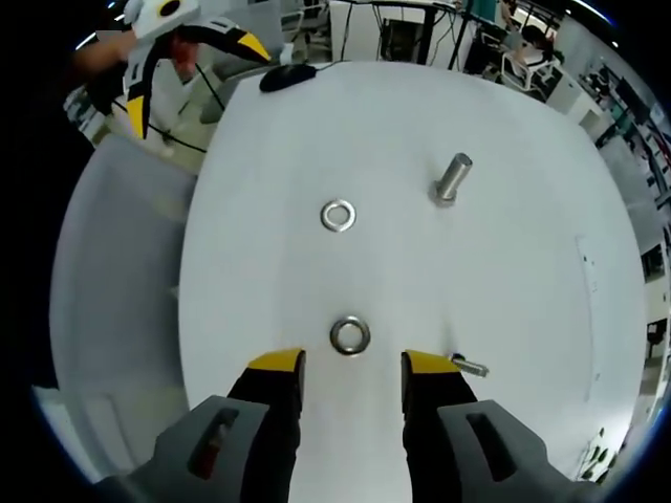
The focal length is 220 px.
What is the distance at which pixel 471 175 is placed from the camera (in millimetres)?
236

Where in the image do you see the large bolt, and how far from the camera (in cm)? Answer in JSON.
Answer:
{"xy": [451, 176], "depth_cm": 18.2}

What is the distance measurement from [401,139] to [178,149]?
1860mm

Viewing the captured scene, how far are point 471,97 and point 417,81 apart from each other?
11.2 centimetres

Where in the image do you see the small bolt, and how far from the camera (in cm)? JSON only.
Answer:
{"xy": [469, 365], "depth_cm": 13.6}

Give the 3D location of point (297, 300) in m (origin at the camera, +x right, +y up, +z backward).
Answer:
(-0.042, -0.040, -0.195)

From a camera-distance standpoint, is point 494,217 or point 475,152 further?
point 475,152

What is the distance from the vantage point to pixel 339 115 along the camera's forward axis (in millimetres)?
270

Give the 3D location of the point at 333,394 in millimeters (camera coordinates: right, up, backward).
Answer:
(-8, -121, -168)

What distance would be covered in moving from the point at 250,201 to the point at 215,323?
136 millimetres

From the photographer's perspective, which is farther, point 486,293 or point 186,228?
point 186,228

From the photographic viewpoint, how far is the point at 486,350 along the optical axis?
0.569 ft

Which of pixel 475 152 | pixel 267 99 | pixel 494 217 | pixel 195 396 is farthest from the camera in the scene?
pixel 267 99

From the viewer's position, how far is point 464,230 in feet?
0.699

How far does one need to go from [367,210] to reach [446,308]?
124mm

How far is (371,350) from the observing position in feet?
0.591

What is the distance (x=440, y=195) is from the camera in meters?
0.212

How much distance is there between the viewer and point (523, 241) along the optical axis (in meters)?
0.208

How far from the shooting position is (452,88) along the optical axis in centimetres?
30.6
